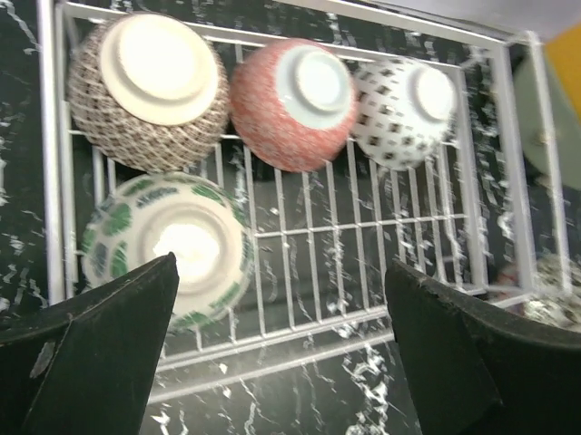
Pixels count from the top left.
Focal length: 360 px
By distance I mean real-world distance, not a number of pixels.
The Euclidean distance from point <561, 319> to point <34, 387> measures 21.6 inches.
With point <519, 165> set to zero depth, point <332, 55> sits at -3.2 inches.
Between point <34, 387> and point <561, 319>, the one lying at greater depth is point <561, 319>.
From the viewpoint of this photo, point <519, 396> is 2.5 inches away.
